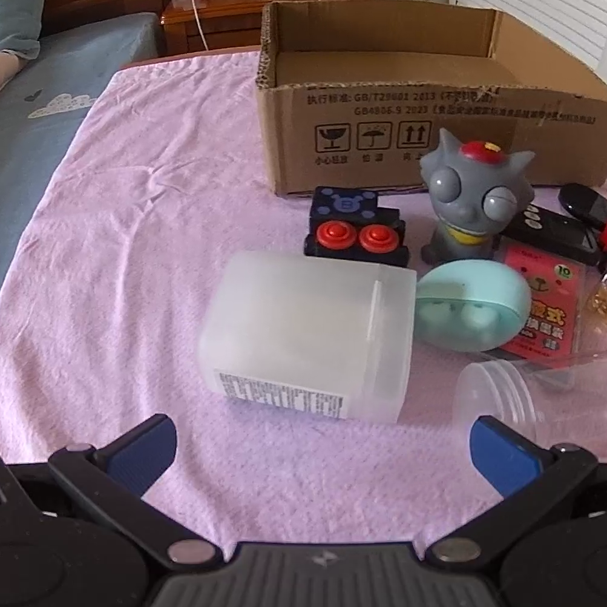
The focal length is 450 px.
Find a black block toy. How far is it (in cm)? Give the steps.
Position in the image: (347, 223)
Edges: (309, 219), (404, 230)
Size in the image = sqrt((404 - 309)^2 + (230 - 219)^2) = 96 px
Actual size ≈ 4.9 cm
Depth = focal length * actual size / size in the image = 450 * 4.9 / 96 = 23.0 cm
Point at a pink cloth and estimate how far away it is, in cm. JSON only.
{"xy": [159, 190], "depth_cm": 28.2}
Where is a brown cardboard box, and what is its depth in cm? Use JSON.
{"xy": [546, 103], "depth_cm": 22.9}
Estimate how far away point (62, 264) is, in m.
0.244
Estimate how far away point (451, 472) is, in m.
0.173
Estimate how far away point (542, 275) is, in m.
0.227
